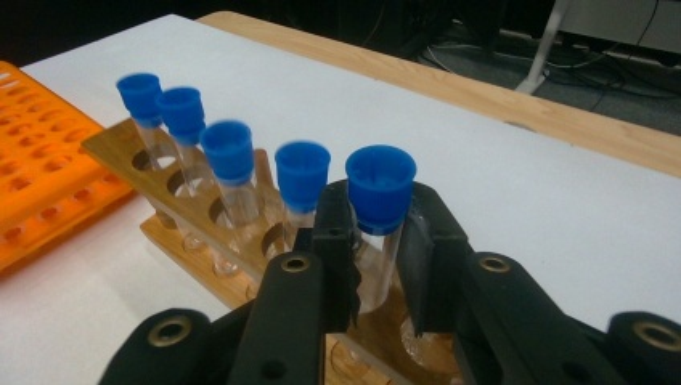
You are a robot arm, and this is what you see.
- From the camera's viewpoint, would 'go right of the blue-capped test tube near (379, 164)' be a good hint for finding the end blue-capped tube near (225, 137)?
A) no
B) yes
- A) no
- Working left-to-right across the frame, which of the end blue-capped tube near (225, 137) and the blue-capped test tube near (379, 164) gets handled last, the blue-capped test tube near (379, 164) or the end blue-capped tube near (225, 137)?
A) the end blue-capped tube
B) the blue-capped test tube
- B) the blue-capped test tube
- Pushing it away from the image centre, which direction does the orange rack near (60, 188) go: left or right?
A) left
B) right
- A) left
- If the orange rack near (60, 188) slid sideways at a constant speed, which way, left or right, would get it out of the photo sooner?
A) right
B) left
- B) left
